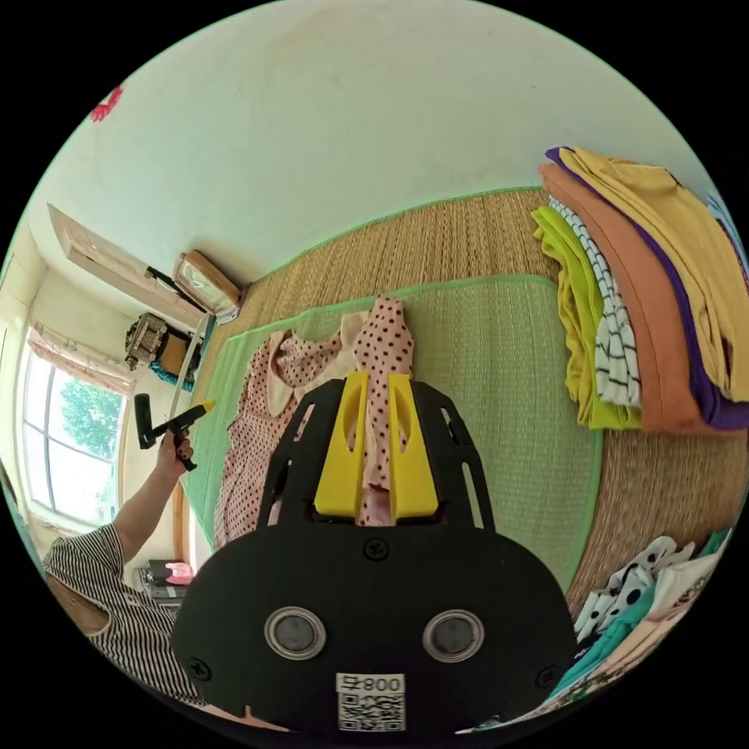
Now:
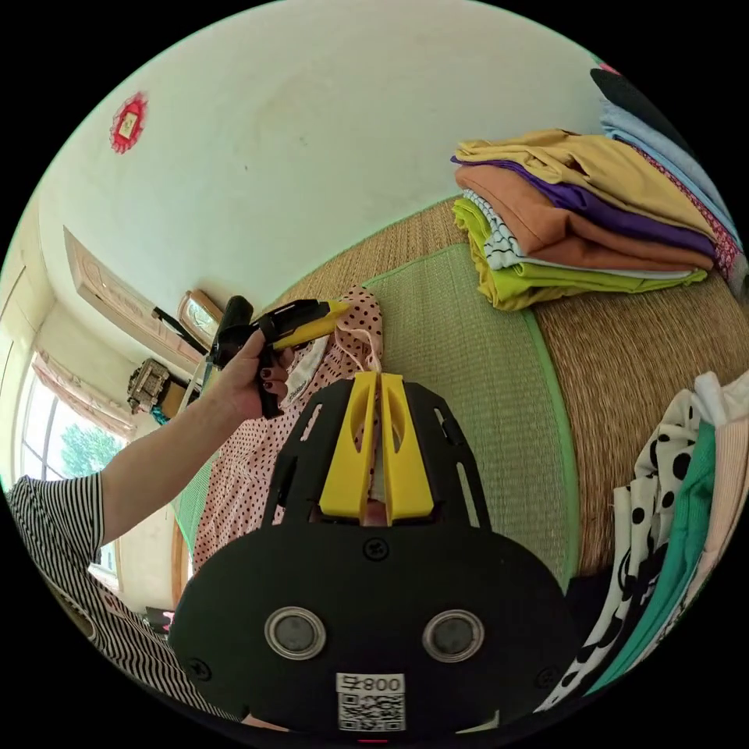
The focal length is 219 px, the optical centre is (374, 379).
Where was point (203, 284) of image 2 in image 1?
[199, 244]
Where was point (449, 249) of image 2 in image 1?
[528, 279]
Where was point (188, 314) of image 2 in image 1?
[184, 274]
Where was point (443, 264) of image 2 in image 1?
[520, 301]
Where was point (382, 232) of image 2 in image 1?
[430, 209]
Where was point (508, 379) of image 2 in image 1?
[558, 493]
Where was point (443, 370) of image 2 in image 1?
[502, 463]
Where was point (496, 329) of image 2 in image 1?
[565, 433]
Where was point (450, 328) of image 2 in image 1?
[519, 410]
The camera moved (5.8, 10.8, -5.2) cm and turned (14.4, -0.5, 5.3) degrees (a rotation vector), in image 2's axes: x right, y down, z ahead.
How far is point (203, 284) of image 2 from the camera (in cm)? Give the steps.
Same point in image 1: (199, 244)
Lens distortion: too large to triangulate
Depth by eye ~ 60.2 cm
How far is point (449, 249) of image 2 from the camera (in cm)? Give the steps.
Same point in image 1: (528, 279)
Lens distortion: too large to triangulate
Depth by eye ~ 26.5 cm
